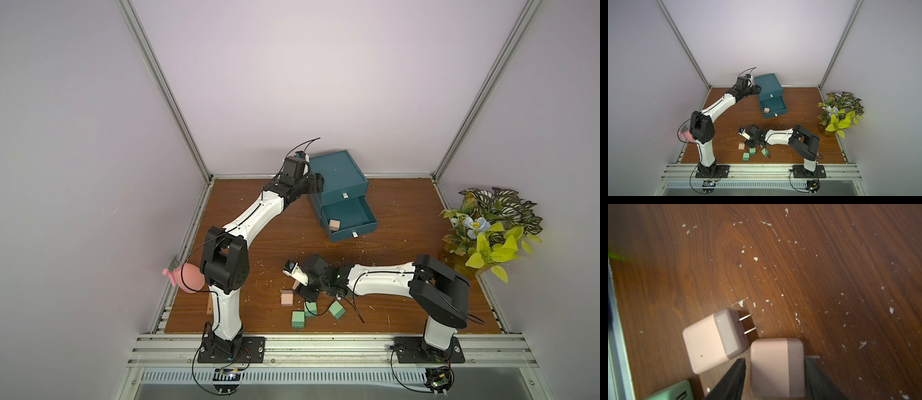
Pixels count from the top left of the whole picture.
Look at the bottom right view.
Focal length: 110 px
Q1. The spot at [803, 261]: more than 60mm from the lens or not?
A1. Yep.

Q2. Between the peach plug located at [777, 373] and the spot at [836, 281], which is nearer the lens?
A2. the peach plug located at [777, 373]

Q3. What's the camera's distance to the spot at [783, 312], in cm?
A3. Around 13cm.

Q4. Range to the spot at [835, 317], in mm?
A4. Its depth is about 124mm.

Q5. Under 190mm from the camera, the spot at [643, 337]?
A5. Yep.

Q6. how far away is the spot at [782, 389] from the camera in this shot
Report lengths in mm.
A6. I'd say 87mm.

